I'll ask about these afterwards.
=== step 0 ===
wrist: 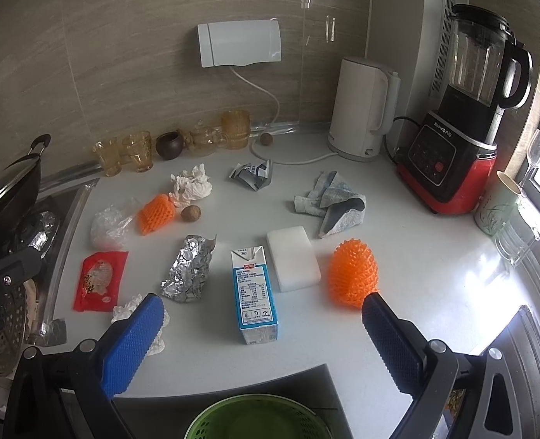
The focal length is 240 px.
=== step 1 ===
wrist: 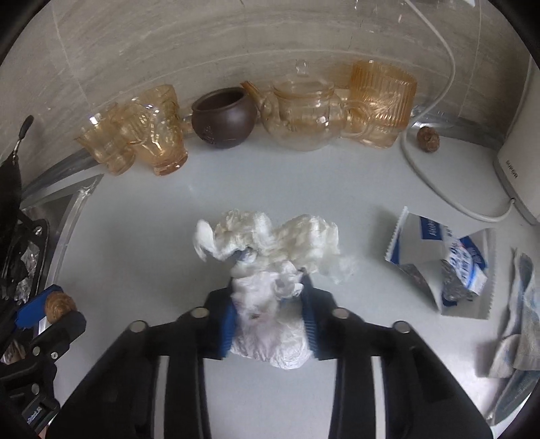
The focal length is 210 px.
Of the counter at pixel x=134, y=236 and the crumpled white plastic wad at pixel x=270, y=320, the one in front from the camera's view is the crumpled white plastic wad.
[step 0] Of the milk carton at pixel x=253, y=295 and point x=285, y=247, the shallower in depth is the milk carton at pixel x=253, y=295.
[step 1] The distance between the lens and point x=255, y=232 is 10.6 centimetres.
